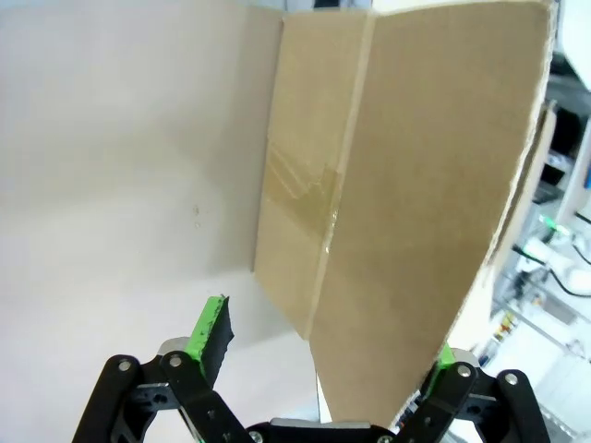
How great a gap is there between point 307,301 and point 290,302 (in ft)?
0.10

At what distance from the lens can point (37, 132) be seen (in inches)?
6.94

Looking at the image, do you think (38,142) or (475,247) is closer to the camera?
(475,247)

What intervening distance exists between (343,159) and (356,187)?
0.03 m

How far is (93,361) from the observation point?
0.28 m

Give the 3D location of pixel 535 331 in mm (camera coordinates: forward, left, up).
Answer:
(1483, -1351, -596)

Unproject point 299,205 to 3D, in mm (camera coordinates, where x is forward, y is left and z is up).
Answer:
(242, -3, 15)

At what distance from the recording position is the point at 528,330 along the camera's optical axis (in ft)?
5.02

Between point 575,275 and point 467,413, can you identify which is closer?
point 467,413

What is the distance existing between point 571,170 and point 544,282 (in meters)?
1.14

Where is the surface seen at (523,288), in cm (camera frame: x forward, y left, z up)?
(177.1, -145.2, -39.7)

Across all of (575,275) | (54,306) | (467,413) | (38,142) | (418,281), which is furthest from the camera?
(575,275)

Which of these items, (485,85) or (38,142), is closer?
(485,85)

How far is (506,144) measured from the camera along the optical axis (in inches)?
3.57

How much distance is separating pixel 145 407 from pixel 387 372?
0.359ft

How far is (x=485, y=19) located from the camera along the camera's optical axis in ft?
0.28

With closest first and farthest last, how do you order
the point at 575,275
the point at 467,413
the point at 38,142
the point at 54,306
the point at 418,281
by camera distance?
the point at 467,413 → the point at 418,281 → the point at 38,142 → the point at 54,306 → the point at 575,275

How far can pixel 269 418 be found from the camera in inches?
20.71

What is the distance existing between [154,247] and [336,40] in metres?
0.22

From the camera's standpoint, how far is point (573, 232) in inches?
71.20

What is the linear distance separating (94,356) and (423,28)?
1.223ft

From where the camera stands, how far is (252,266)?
340 mm

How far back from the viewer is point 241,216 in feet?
1.00
